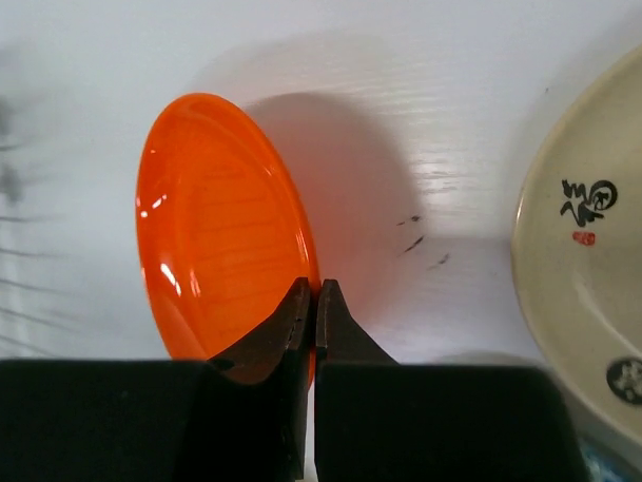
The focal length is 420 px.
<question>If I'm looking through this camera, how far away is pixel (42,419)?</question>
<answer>3.2 cm from the camera.</answer>
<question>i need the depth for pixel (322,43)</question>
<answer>Depth: 18.9 cm.</answer>
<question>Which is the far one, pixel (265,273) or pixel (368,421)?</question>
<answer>Pixel (265,273) is deeper.</answer>
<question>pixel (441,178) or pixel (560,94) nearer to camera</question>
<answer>The nearer one is pixel (560,94).</answer>
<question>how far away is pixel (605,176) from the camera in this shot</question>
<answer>It's roughly 14.2 cm from the lens.</answer>
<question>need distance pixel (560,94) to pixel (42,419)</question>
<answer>Roughly 17.1 cm in a straight line.</answer>
